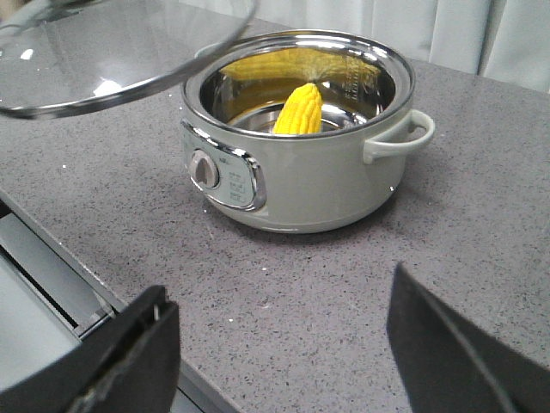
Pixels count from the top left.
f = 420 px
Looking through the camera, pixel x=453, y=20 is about 67.6 centimetres away.
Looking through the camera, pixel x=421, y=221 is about 45.9 centimetres away.
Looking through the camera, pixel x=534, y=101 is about 63.3 centimetres away.
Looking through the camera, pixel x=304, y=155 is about 36.0 centimetres away.
